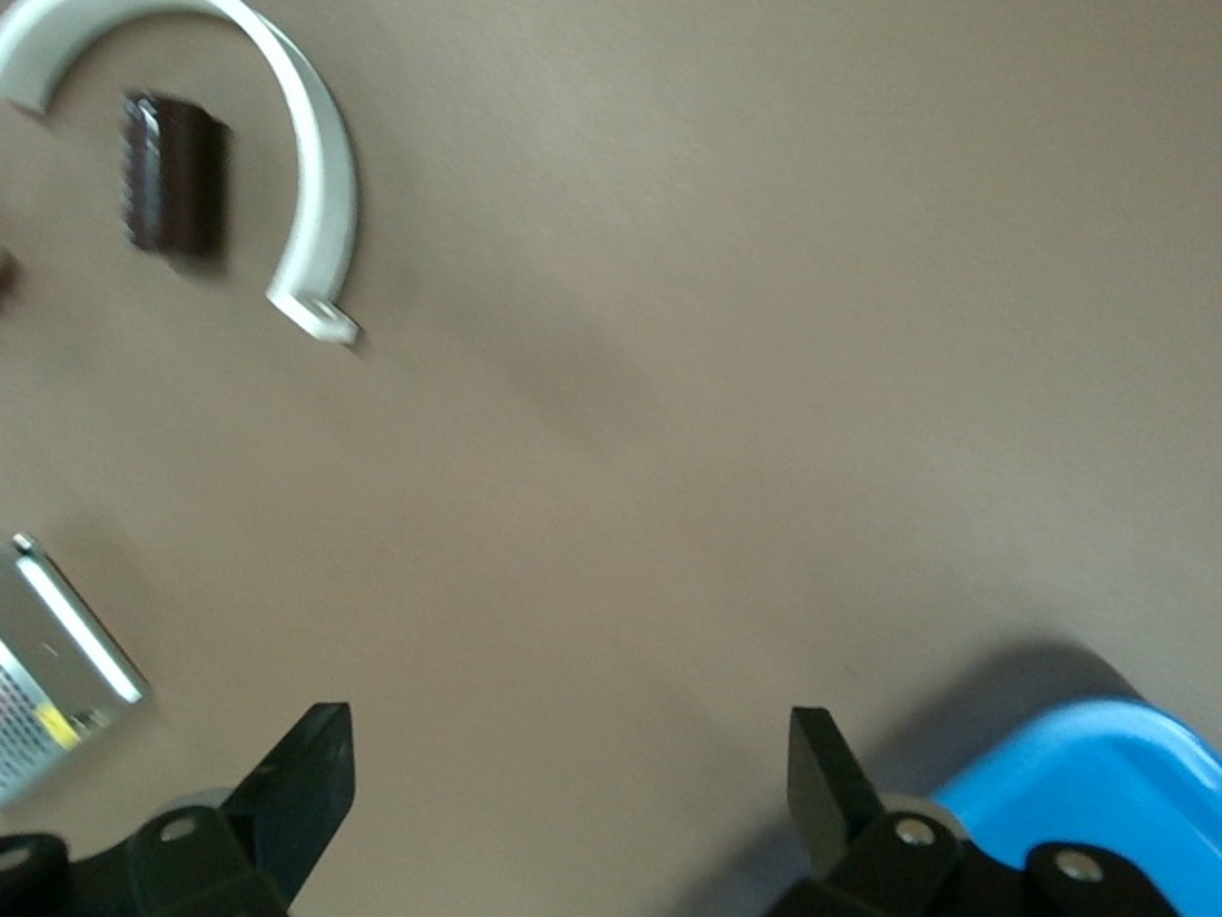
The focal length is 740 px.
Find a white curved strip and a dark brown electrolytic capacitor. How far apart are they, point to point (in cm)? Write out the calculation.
White curved strip: pixel (44, 33), depth ~ 30.6 cm
Dark brown electrolytic capacitor: pixel (172, 138), depth ~ 29.6 cm
Offset in the image plane ~ 7.4 cm
Depth offset = 30.6 - 29.6 = 1.0 cm
Total distance = sqrt(offset in the image plane**2 + depth offset**2) = sqrt(7.4**2 + 1.0**2) = 7.5 cm
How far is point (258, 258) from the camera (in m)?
0.32
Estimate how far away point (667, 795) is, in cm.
32.7
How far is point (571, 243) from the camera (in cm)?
29.4
